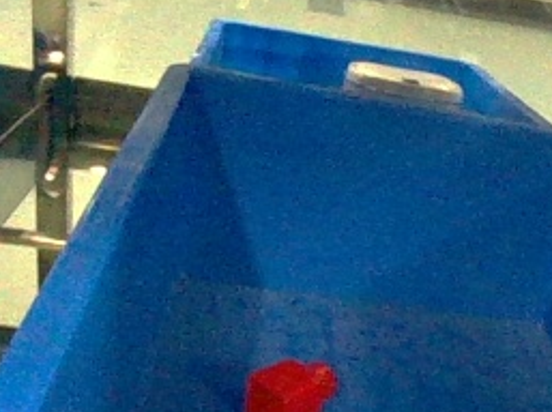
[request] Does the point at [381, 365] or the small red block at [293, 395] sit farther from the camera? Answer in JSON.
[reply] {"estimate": "point at [381, 365]"}
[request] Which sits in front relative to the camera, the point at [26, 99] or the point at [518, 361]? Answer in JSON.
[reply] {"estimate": "point at [518, 361]"}
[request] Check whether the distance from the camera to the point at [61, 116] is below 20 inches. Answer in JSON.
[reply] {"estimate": false}
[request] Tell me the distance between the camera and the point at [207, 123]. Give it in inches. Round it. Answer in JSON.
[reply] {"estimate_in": 26}
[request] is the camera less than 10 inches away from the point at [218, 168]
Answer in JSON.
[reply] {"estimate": false}
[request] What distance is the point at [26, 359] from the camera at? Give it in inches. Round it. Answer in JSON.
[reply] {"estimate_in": 11}
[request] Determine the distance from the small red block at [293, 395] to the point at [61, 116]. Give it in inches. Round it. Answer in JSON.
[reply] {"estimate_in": 25}
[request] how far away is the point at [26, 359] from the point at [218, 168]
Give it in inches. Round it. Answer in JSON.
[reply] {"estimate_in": 16}
